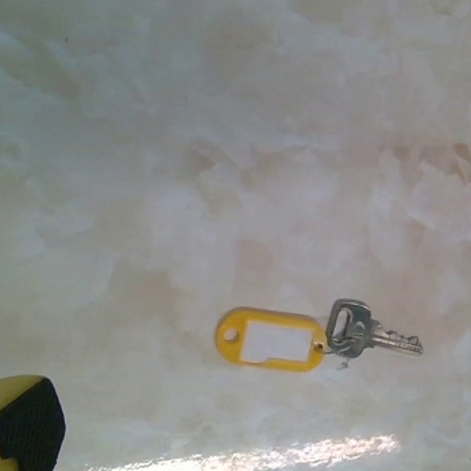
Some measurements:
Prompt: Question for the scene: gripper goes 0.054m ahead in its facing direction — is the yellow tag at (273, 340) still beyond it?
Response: yes

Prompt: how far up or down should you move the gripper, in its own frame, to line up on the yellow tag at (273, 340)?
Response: 0.074m down

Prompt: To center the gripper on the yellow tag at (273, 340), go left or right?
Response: left

